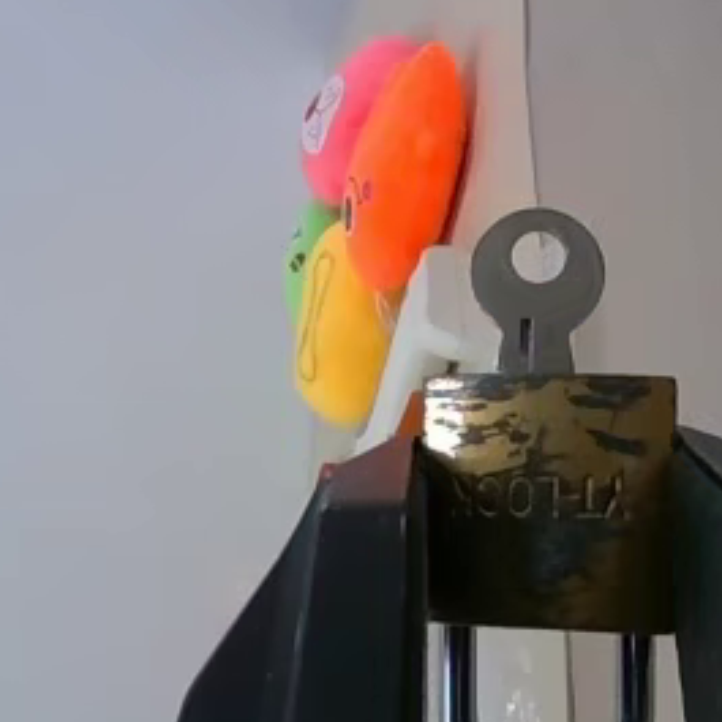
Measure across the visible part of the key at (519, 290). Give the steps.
True size ≈ 1.2 cm
Edges: (472, 290), (603, 290)
Size in the image = 603 − 472 = 131 px
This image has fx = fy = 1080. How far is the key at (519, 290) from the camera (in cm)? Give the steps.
Depth = focal length × true size / size in the image = 1080 × 1.2 / 131 = 9.9 cm
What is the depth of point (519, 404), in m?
0.095
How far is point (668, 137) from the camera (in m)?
0.281
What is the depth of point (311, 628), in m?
0.068
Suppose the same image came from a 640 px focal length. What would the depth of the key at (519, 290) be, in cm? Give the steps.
Depth = focal length × true size / size in the image = 640 × 1.2 / 131 = 5.9 cm
